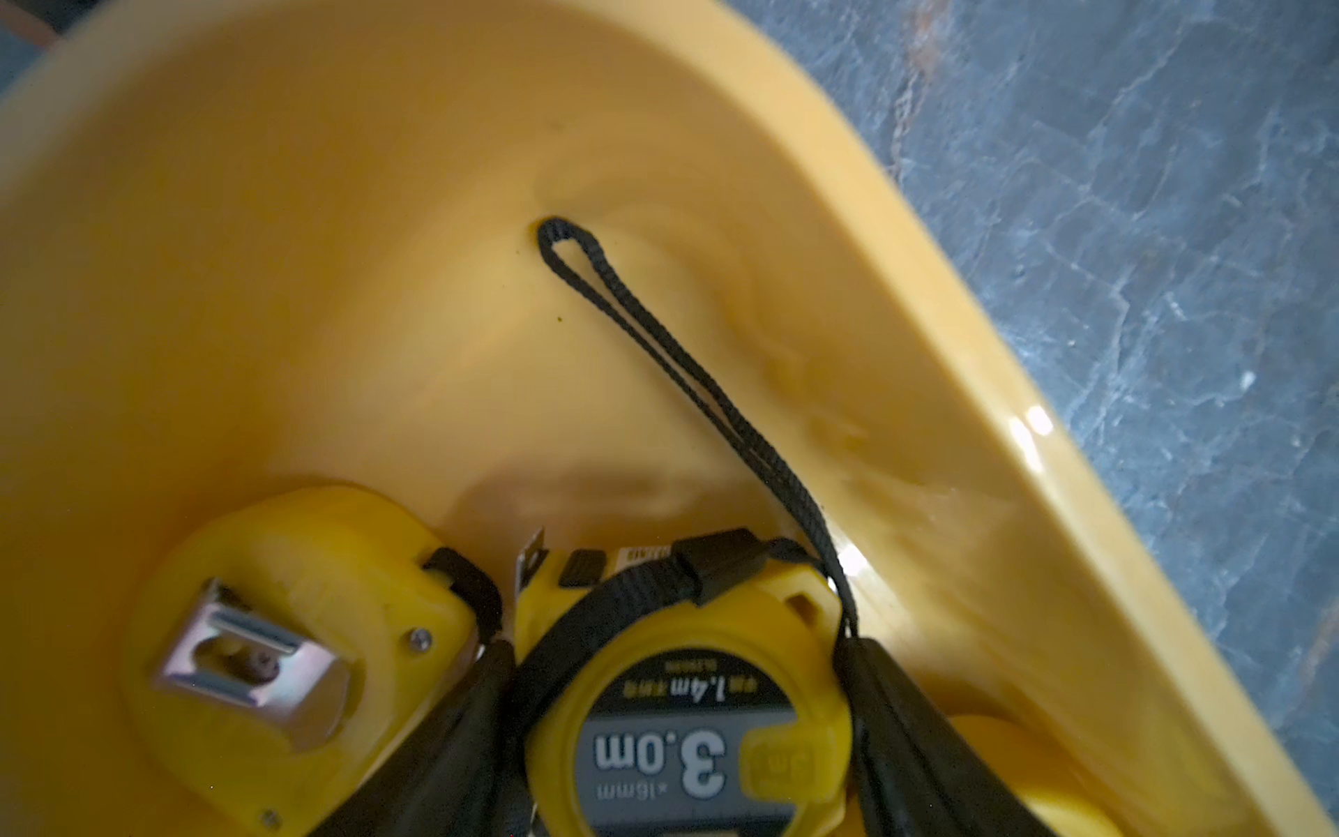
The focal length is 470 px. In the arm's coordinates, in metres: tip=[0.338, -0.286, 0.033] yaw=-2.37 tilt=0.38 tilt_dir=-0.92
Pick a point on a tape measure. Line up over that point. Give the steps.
Tape measure: at (653, 755)
Going straight down, the gripper lands at: (677, 670)
Error right in the image ≈ -0.005 m
Error up in the image ≈ 0.001 m
Image right, in the arm's axes = (cos(yaw), sin(yaw)) = (cos(-2.37), sin(-2.37)) = (-0.717, -0.697)
Image up, in the arm's axes = (-sin(yaw), cos(yaw)) = (0.697, -0.717)
Move = error right × image right + error up × image up = -0.005 × (-0.717, -0.697) + 0.001 × (0.697, -0.717) = (0.004, 0.003) m
Target = tip + move = (0.338, -0.286) + (0.004, 0.003) = (0.342, -0.283) m
Distance to move = √(0.004² + 0.003²) = 0.005 m
Already lined up (within 0.02 m)? 0.005 < 0.02, so yes
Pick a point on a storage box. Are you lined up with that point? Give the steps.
Storage box: at (904, 364)
Going straight down, the gripper lands at: (677, 670)
Error right in the image ≈ 0.024 m
Error up in the image ≈ 0.059 m
Image right, in the arm's axes = (cos(yaw), sin(yaw)) = (cos(-2.37), sin(-2.37)) = (-0.717, -0.697)
Image up, in the arm's axes = (-sin(yaw), cos(yaw)) = (0.697, -0.717)
Move = error right × image right + error up × image up = 0.024 × (-0.717, -0.697) + 0.059 × (0.697, -0.717) = (0.024, -0.059) m
Target = tip + move = (0.338, -0.286) + (0.024, -0.059) = (0.362, -0.345) m
Distance to move = √(0.024² + (-0.059)²) = 0.064 m
Lined up (within 0.02 m)? 0.064 ≥ 0.02, so no
